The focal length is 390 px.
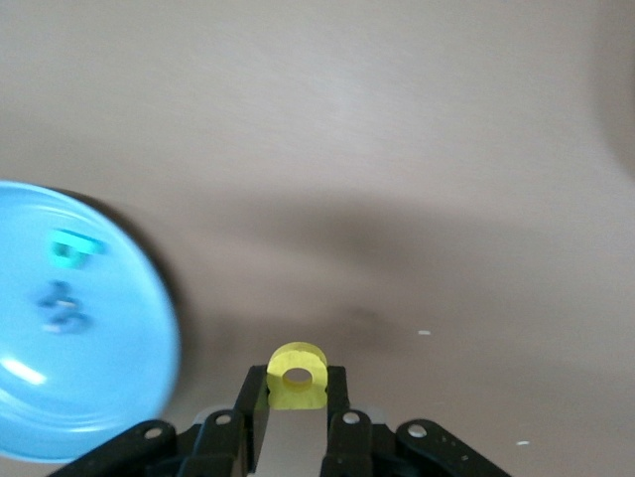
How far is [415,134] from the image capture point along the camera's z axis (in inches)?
9.17

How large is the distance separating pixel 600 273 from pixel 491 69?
5.78 inches

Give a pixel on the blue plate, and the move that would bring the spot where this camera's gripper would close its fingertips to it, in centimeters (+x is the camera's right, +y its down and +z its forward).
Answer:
[110, 398], offset (-14.2, 5.1, 11.2)

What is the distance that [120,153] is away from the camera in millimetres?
246

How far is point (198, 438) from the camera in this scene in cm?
10.7

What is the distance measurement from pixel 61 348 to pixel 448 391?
10.93 inches

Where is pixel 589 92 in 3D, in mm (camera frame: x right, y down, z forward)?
(157, -87, 222)

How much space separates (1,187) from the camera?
228mm

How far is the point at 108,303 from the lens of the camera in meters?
0.261

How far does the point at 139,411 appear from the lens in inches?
10.48

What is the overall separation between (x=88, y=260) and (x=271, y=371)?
0.591ft

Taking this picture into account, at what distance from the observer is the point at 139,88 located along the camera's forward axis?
0.237 m

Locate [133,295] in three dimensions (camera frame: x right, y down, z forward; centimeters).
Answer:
(-12.5, 3.5, 25.6)

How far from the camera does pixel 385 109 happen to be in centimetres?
23.1

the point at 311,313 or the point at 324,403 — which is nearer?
the point at 324,403

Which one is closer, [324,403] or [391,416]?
[324,403]

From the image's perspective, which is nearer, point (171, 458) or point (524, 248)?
point (171, 458)

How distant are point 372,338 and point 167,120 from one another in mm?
195
